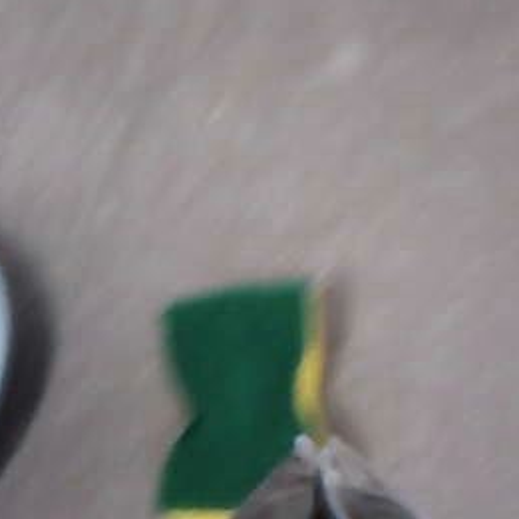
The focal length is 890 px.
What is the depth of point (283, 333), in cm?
37.8
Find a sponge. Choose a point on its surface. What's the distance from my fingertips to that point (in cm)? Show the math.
Where the fingertips would meet: at (319, 468), depth ≈ 13.4 cm
Sponge: at (245, 343), depth ≈ 37.9 cm
Ahead = object depth - fingertip depth = 37.9 - 13.4 = 24.5 cm
Right of the fingertips ≈ -3.1 cm
Down from the fingertips ≈ -0.6 cm
Distance = sqrt(ahead^2 + right^2 + down^2) = sqrt(24.5^2 + (-3.1)^2 + (-0.6)^2) = 24.7 cm
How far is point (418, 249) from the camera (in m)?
0.412
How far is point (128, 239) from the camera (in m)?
0.463
